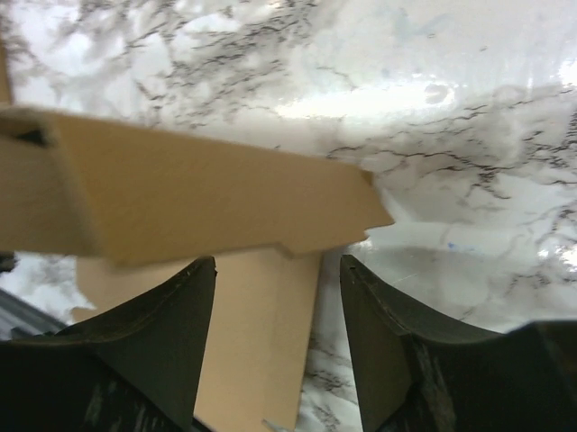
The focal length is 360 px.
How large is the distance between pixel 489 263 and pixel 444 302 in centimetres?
2.7

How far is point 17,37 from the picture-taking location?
33.3cm

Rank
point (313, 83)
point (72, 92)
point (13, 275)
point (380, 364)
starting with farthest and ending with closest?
point (13, 275) > point (72, 92) > point (313, 83) > point (380, 364)

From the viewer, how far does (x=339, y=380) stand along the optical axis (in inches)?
8.02

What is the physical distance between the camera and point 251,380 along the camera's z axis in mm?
238

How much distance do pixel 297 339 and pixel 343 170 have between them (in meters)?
0.110

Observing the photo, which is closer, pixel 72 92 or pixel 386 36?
pixel 386 36

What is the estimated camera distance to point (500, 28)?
0.425 feet

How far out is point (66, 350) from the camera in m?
0.053

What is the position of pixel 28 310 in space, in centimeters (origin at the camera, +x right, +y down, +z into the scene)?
(-35.4, 12.4, 47.1)

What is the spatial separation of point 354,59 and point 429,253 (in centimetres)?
9.5

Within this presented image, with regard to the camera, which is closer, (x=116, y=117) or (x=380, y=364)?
(x=380, y=364)

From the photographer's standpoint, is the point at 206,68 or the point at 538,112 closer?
the point at 538,112

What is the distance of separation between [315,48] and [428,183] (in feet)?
0.278

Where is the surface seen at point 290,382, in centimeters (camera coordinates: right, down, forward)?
(0.0, 10.3, 21.9)

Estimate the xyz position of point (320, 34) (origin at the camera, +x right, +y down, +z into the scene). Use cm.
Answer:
(1.4, -8.8, 16.8)

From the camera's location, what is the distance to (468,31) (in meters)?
0.135

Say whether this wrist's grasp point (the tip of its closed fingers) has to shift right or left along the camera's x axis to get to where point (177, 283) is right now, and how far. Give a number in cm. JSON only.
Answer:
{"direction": "left", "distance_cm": 3.0}

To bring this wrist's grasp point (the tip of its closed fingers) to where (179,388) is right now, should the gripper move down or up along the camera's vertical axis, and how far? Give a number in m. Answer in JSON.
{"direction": "down", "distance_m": 0.030}

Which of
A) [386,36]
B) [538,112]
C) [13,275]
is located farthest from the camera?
[13,275]

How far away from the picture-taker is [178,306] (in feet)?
0.331

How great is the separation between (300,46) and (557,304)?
0.525 ft

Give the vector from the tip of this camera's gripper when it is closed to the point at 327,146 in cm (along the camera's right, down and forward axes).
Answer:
(2.5, -5.6, 2.9)

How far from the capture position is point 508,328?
5.84 inches

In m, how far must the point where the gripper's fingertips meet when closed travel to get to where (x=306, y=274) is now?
0.054

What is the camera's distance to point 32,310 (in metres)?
0.465

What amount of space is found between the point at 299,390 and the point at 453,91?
0.603 feet
